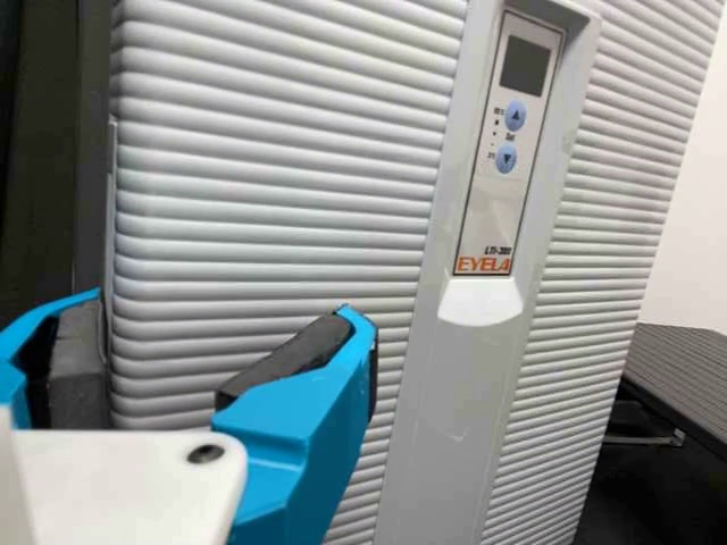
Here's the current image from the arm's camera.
1. What's the range from the camera to the ridged door at (285, 193)? Answer in a sentence.
The camera is separated from the ridged door at (285, 193) by 6.8 in.
2. Tell me the distance between the camera and the point at (156, 32). Answer in a sentence.
The camera is separated from the point at (156, 32) by 5.6 in.
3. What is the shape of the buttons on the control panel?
The buttons are oval.
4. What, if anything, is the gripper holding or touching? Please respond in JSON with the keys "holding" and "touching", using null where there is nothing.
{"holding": null, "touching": null}
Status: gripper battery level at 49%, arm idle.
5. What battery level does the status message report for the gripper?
49%
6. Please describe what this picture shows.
The picture shows a blue gripper with dark pads in front of a pale, horizontally ridged appliance that has a narrow control panel, with a white wall and a dark surface to the right.
